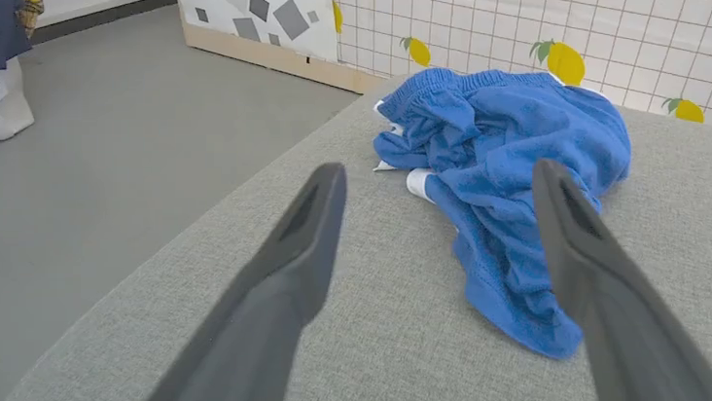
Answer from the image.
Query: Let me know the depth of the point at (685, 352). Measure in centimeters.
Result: Looks like 7.0 centimeters.
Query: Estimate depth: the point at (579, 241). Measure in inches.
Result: Roughly 3.8 inches from the viewpoint.
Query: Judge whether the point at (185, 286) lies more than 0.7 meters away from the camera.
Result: no
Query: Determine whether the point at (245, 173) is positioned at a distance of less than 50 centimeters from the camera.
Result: no
